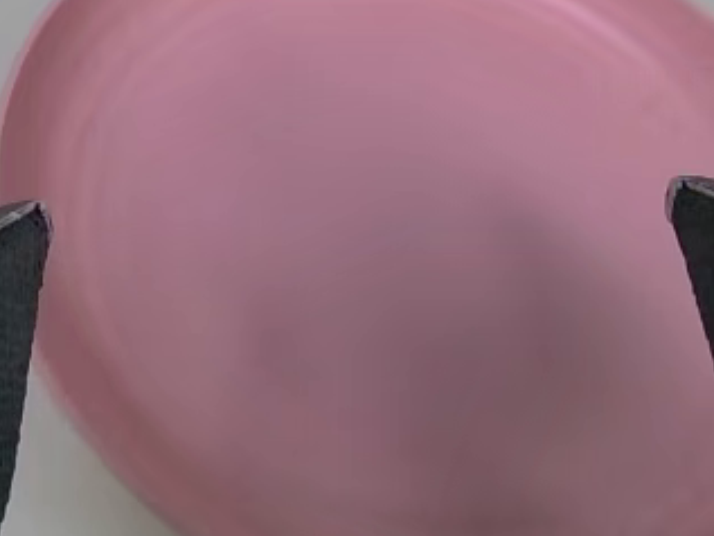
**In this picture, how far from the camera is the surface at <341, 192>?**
Its depth is about 21.2 centimetres.

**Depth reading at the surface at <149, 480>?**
Estimated at 15.2 centimetres.

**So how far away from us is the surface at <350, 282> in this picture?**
Looks like 19.8 centimetres.

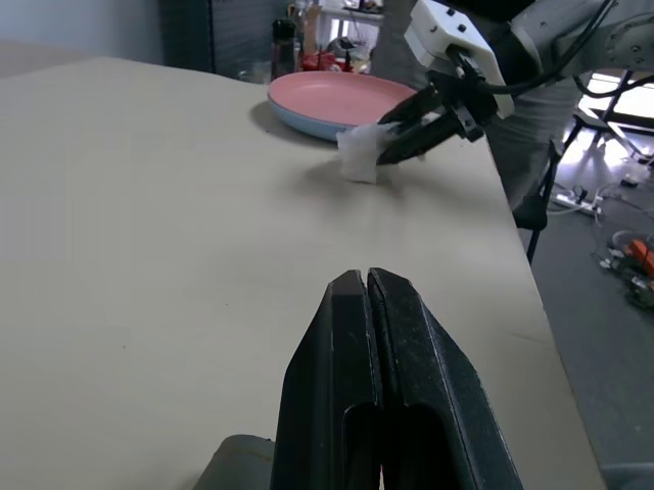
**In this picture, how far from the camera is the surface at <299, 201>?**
Its depth is about 31.7 centimetres.

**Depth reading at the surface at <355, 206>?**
Estimated at 32.2 centimetres.

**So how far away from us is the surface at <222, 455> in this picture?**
Looks like 12.9 centimetres.

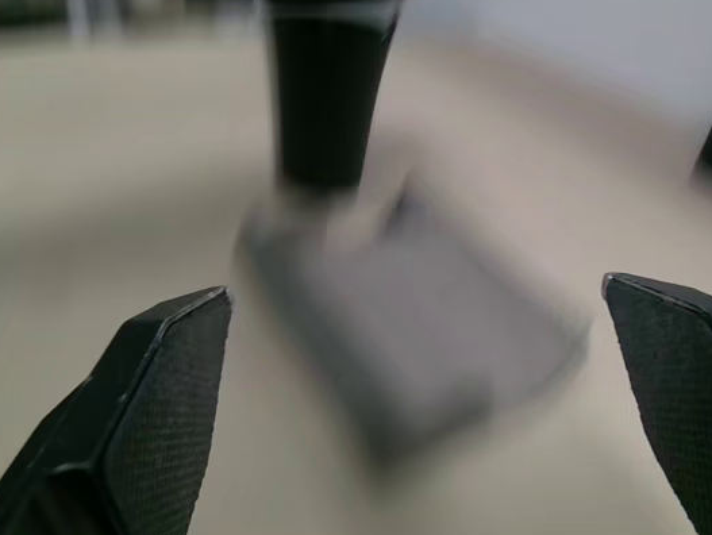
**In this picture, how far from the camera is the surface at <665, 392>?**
Its depth is about 8.1 centimetres.

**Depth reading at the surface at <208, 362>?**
Estimated at 8.9 centimetres.

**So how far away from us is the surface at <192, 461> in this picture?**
Looks like 7.9 centimetres.

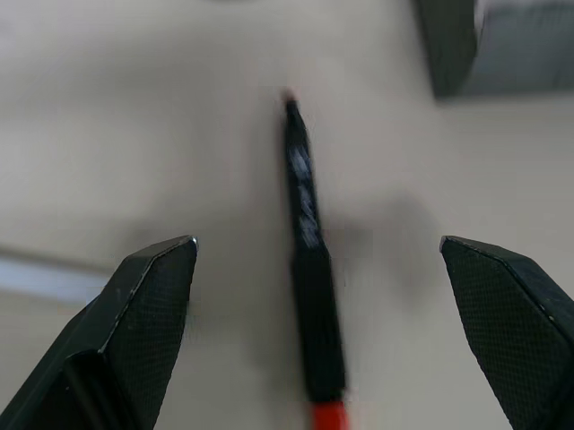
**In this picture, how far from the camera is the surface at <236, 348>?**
Its depth is about 10.7 centimetres.

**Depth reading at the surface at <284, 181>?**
Estimated at 12.2 centimetres.

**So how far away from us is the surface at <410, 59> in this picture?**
Looks like 13.8 centimetres.

